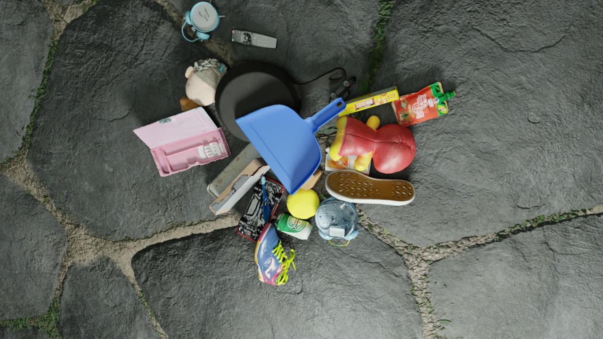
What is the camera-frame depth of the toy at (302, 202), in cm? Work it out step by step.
Edge pixels: (286, 203), (319, 203)
True size parallel to the image plane ≈ 9.4 cm
Size in the image = 319 − 286 = 33 px
Focal length ≈ 430 px
Depth = focal length × true size / size in the image = 430 × 9.4 / 33 = 122.5 cm
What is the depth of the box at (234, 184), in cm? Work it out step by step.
Edge pixels: (260, 155), (209, 207)
True size parallel to the image plane ≈ 20.5 cm
Size in the image = √((260 − 209)² + (207 − 155)²) = 73 px
Depth = focal length × true size / size in the image = 430 × 20.5 / 73 = 120.8 cm
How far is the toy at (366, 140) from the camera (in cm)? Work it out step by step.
Edge pixels: (335, 135), (415, 155)
True size parallel to the image plane ≈ 20.7 cm
Size in the image = √((415 − 335)² + (155 − 135)²) = 82 px
Depth = focal length × true size / size in the image = 430 × 20.7 / 82 = 108.5 cm
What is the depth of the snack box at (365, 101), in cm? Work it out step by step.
Edge pixels: (338, 114), (399, 96)
True size parallel to the image plane ≈ 15.8 cm
Size in the image = √((399 − 338)² + (114 − 96)²) = 64 px
Depth = focal length × true size / size in the image = 430 × 15.8 / 64 = 106.2 cm
